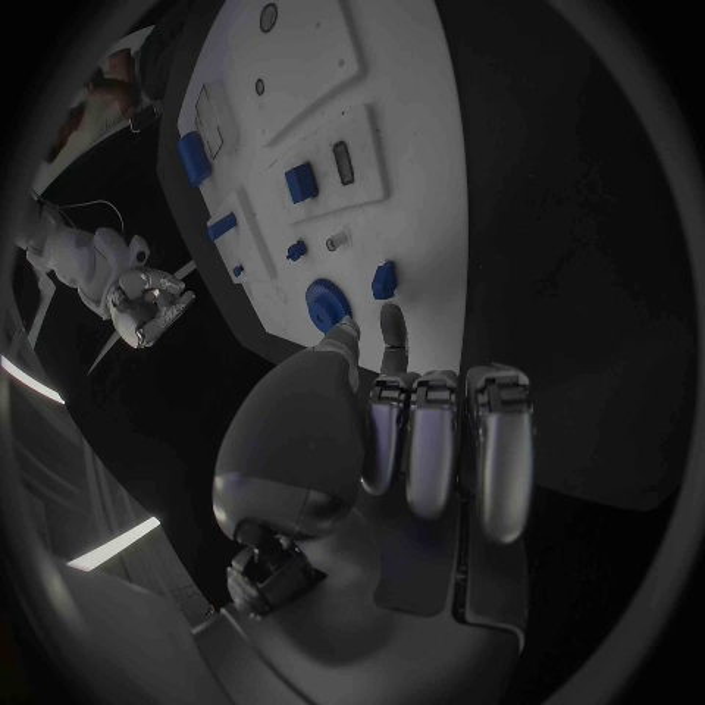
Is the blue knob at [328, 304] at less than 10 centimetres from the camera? no
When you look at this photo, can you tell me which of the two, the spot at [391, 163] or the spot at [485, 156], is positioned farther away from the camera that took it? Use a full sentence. In terms of distance to the camera, between the spot at [391, 163] and the spot at [485, 156] the larger belongs to the spot at [391, 163].
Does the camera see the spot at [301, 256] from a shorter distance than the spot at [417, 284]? no
